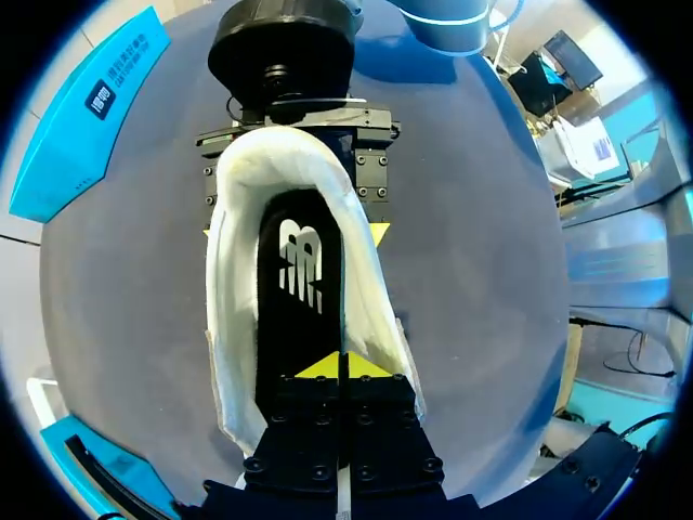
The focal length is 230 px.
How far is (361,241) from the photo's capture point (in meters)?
0.092

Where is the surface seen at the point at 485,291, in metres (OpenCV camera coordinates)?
(0.140, 0.027, 0.196)

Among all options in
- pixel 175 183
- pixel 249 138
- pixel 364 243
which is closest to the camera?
pixel 249 138

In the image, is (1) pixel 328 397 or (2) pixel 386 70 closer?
(1) pixel 328 397

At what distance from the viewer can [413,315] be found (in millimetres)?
186

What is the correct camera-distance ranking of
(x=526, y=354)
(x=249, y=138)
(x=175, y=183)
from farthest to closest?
(x=526, y=354) > (x=175, y=183) > (x=249, y=138)

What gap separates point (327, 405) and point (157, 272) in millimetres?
202

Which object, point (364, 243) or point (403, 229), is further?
point (403, 229)

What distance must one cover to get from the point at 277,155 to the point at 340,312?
0.102 meters

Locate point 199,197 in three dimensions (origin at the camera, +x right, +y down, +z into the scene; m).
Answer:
(-0.135, -0.063, 0.176)

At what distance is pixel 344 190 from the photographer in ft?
0.264

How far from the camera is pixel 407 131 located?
0.202 metres

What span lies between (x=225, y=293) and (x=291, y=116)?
4.09 inches

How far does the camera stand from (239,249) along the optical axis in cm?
11.5

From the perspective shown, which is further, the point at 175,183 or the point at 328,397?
the point at 175,183

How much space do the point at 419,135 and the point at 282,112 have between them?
0.508 ft

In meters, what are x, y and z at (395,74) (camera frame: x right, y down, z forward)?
(0.064, -0.241, 0.210)

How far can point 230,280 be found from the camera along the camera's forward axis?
0.106 m

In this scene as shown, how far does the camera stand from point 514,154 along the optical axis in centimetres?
21.8

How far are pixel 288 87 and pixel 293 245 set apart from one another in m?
0.096

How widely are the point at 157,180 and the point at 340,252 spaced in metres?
0.216

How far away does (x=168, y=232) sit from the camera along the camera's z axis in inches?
6.67

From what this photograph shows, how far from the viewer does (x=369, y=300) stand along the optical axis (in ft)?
0.324
